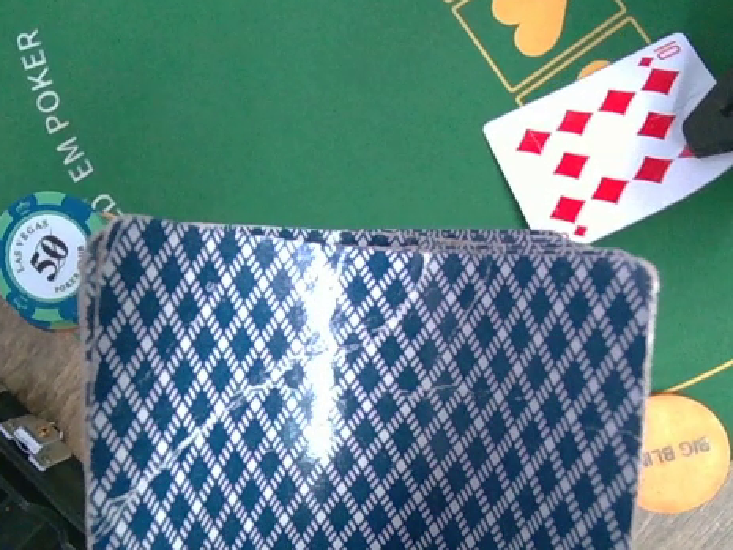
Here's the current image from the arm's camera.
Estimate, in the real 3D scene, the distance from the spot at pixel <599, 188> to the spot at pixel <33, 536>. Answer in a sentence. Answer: The Euclidean distance from the spot at pixel <599, 188> to the spot at pixel <33, 536> measures 0.286 m.
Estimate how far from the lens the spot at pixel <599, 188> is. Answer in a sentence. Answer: From the look of it, the spot at pixel <599, 188> is 0.247 m from the camera.
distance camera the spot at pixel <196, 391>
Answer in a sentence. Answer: The spot at pixel <196, 391> lies at roughly 0.057 m from the camera.
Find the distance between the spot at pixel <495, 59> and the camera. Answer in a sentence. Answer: The spot at pixel <495, 59> appears at a camera distance of 0.259 m.
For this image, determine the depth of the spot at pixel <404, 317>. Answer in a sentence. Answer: Relative to the camera, the spot at pixel <404, 317> sits at a depth of 0.061 m.
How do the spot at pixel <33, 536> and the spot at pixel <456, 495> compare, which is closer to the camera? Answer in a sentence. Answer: In the comparison between the spot at pixel <33, 536> and the spot at pixel <456, 495>, the closer to the camera is the spot at pixel <456, 495>.
